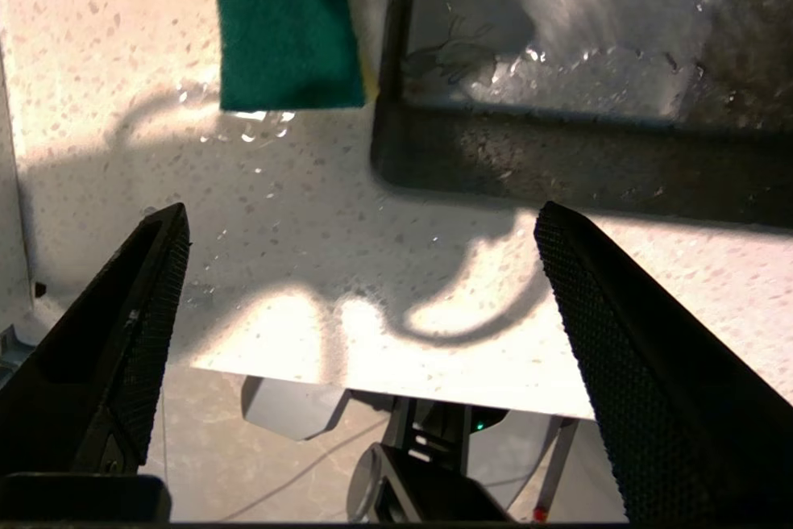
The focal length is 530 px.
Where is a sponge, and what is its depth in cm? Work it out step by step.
Location: (292, 70)
Edge pixels: (221, 30), (351, 27)
Size in the image = √((351 - 221)² + (30 - 27)²) = 130 px
Actual size ≈ 5.0 cm
Distance = focal length × actual size / size in the image = 530 × 5.0 / 130 = 20.4 cm
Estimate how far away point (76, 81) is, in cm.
21.9
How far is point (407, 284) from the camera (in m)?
0.231
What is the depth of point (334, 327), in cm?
24.4
